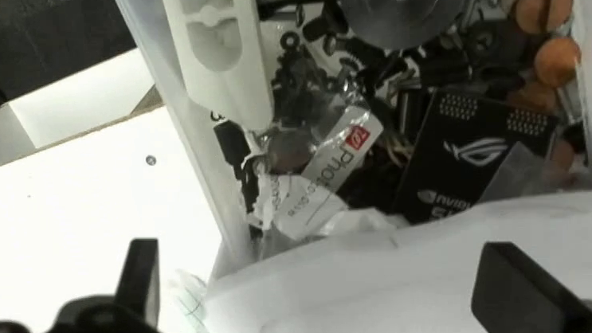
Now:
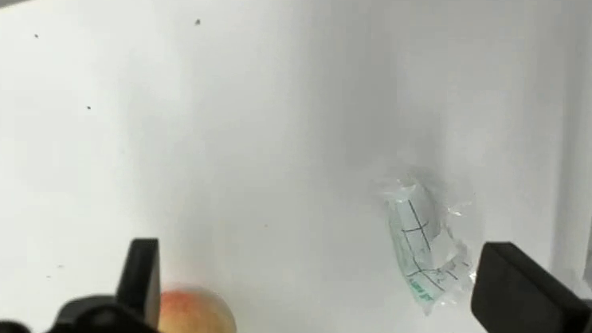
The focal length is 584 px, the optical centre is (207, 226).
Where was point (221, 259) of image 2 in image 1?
out of view
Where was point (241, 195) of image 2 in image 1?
[91, 291]
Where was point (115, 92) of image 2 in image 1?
out of view
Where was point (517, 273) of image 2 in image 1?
on the gripper
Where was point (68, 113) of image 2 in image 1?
out of view
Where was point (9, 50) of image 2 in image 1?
out of view
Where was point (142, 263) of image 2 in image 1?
on the gripper
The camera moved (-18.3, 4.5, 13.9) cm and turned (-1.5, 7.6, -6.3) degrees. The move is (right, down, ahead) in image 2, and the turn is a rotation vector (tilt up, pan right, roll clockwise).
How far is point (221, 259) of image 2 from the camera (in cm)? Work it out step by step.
Match in image 1: out of view, so can't triangulate
Estimated depth ≈ 35.3 cm
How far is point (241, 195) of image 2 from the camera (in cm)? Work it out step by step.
Match in image 1: (91, 291)
Lens distortion: small
Corrected for the turn = (91, 291) rotated by (1.5, -7.6, 6.3) degrees = (2, 260)
Parallax in x = 2 - 241 = -239 px
Pixels from centre = 2 - 207 = -205 px
Depth = (focal length × move right - pixels from centre × move ahead) / parallax = (584 × (-18.3) - (-205) × 13.9) / (-239) = (-10687.2 - (-2849.5)) / (-239) = -7837.7 / (-239) = 32.8 cm
